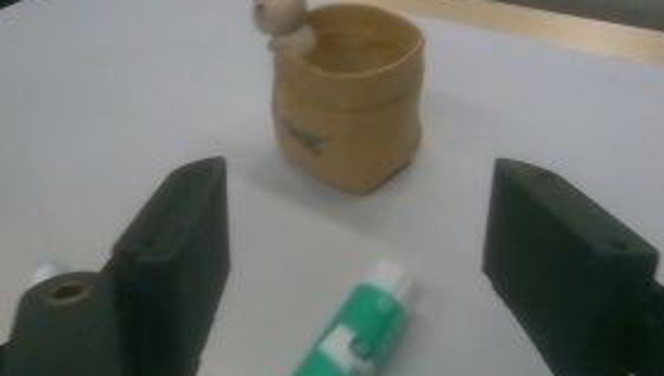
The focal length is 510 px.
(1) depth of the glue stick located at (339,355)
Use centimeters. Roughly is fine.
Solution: roughly 19 cm
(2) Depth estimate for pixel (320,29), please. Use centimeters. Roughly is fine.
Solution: roughly 28 cm
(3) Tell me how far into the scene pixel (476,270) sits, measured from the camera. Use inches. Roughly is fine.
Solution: roughly 10 in
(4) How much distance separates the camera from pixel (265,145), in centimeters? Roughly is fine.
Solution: roughly 32 cm
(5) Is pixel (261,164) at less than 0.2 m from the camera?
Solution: no
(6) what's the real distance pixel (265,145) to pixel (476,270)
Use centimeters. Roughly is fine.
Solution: roughly 15 cm
